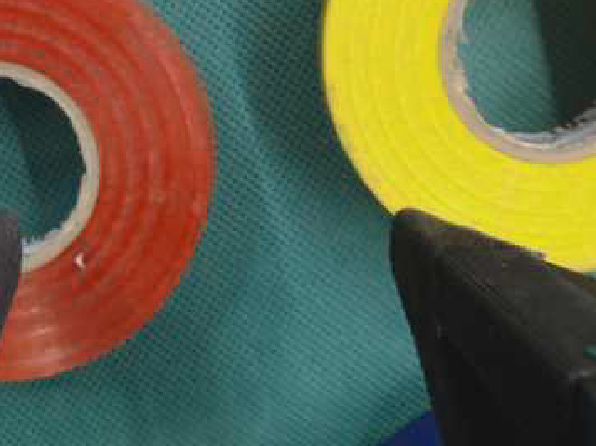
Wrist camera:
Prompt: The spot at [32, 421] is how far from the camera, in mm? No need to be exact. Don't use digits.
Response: Two hundred eight millimetres

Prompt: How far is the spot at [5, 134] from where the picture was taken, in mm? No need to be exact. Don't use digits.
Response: One hundred ninety-four millimetres

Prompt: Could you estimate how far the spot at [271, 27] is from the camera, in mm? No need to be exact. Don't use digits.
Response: One hundred ninety-five millimetres

